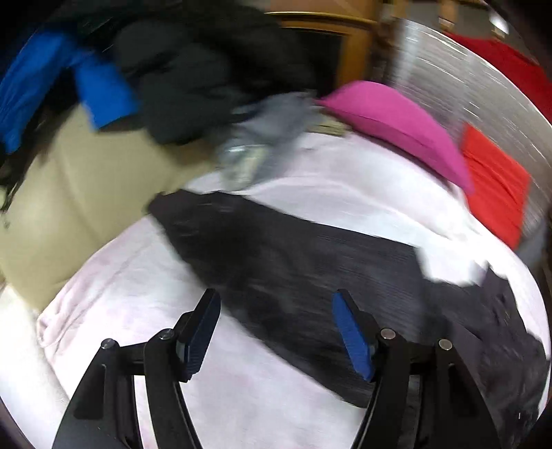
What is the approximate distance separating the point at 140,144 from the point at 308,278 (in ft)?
1.015

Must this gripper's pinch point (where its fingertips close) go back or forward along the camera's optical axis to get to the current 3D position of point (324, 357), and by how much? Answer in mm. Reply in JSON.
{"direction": "forward", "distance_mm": 34}

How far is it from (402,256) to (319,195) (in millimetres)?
242

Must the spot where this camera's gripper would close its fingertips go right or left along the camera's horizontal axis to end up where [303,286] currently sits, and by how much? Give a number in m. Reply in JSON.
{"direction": "right", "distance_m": 0.029}

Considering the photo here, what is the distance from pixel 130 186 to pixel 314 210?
303mm

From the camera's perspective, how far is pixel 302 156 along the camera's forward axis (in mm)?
446

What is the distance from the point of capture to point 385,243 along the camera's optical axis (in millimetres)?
190

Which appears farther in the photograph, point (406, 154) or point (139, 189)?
point (406, 154)

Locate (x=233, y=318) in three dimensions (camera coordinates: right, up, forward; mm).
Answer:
(-42, -85, 203)

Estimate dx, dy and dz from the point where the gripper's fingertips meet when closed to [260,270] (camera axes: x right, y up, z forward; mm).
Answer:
(-15, -3, 102)

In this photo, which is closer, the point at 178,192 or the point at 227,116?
the point at 227,116

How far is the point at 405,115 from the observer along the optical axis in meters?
0.329

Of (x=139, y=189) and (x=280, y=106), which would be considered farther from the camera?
(x=280, y=106)

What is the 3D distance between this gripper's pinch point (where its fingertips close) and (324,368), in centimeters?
9.9

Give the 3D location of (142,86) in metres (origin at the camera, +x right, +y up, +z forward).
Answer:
(-0.173, 0.197, 0.183)

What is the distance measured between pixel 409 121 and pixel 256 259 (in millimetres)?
413

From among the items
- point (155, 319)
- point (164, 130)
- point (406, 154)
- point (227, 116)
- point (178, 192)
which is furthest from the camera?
point (406, 154)

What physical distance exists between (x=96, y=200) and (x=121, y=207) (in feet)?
0.150

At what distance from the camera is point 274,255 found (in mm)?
241

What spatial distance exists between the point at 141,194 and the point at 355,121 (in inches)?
17.47

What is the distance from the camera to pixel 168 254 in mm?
258

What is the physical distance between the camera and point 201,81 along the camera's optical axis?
21.6 cm

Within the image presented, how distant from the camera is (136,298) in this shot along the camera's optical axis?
208 millimetres

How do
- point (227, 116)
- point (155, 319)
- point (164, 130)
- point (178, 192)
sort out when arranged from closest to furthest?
point (155, 319) → point (164, 130) → point (227, 116) → point (178, 192)

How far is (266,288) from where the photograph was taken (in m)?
0.219

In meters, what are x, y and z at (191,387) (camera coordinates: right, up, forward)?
(-0.079, -0.143, 0.153)

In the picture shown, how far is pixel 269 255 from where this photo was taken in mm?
242
